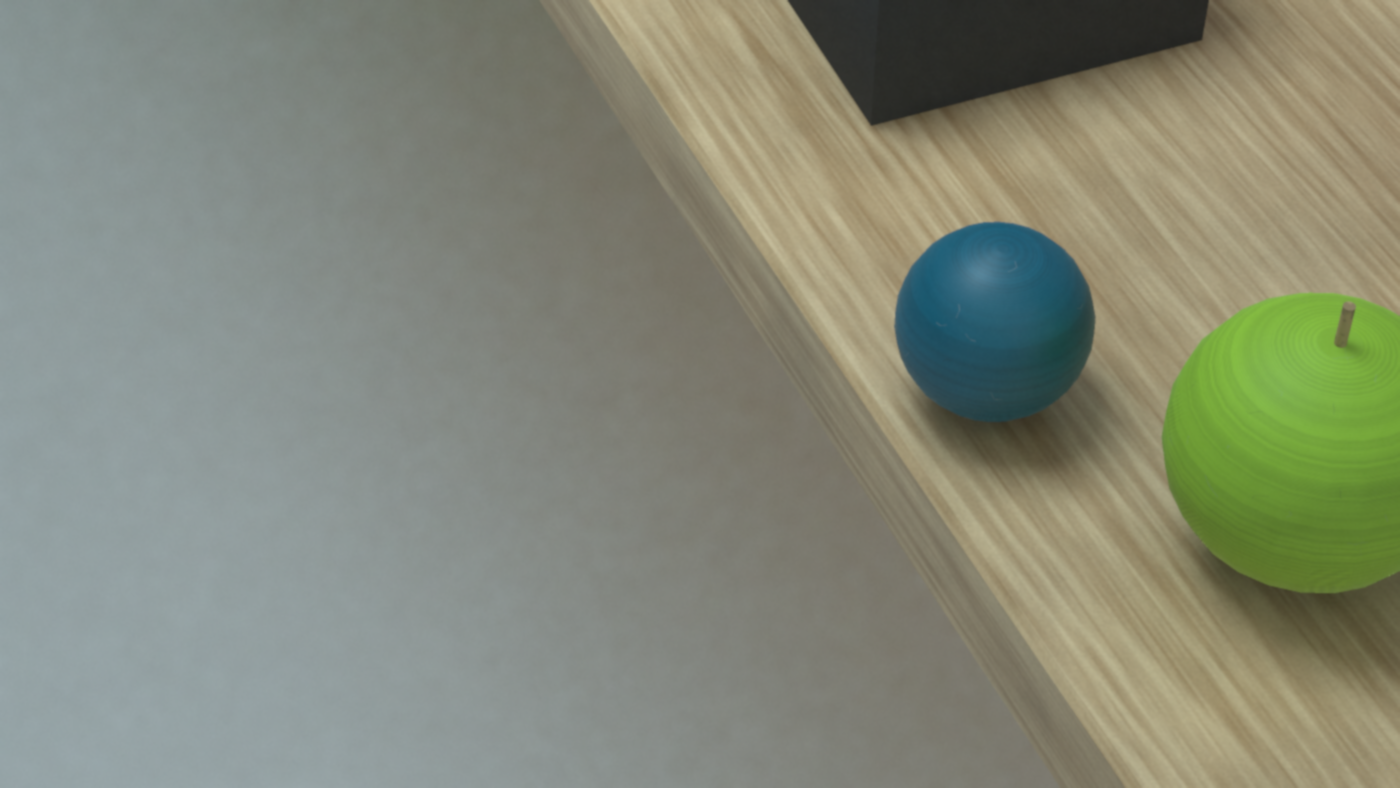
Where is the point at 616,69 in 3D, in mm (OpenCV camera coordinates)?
(-21, -82, 699)

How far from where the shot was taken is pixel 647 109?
2.247 feet

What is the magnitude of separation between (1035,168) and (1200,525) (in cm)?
13.5

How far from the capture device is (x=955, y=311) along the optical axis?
22.44 inches

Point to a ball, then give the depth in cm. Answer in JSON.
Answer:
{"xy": [994, 321], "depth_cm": 56.8}

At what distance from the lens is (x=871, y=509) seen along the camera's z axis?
4.601ft

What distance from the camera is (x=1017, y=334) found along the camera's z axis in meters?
0.568

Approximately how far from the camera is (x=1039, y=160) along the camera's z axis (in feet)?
2.157

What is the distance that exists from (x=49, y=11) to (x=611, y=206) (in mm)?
389

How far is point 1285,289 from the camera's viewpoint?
2.058 feet

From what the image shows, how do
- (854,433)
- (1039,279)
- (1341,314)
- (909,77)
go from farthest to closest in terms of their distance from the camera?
(909,77)
(854,433)
(1039,279)
(1341,314)

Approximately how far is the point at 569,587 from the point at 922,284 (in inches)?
31.69

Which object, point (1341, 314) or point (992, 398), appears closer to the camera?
point (1341, 314)

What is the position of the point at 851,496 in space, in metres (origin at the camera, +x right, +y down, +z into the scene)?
(0.078, 0.053, 1.408)

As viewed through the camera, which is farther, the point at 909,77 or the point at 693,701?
the point at 693,701

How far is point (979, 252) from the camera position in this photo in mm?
573

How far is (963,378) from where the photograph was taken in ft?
1.881

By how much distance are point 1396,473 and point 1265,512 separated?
0.026 meters
